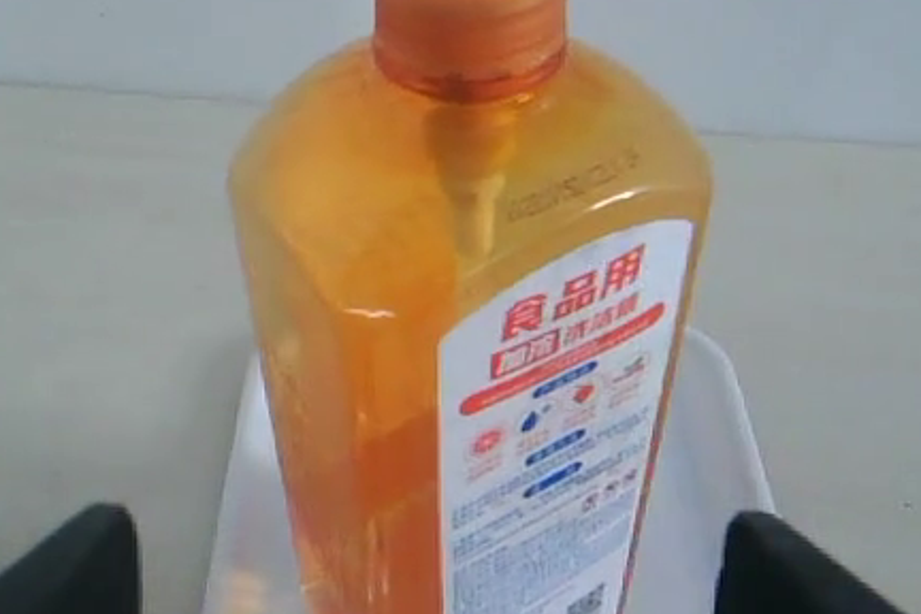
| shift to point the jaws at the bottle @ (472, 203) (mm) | right: 6; up: 23 |
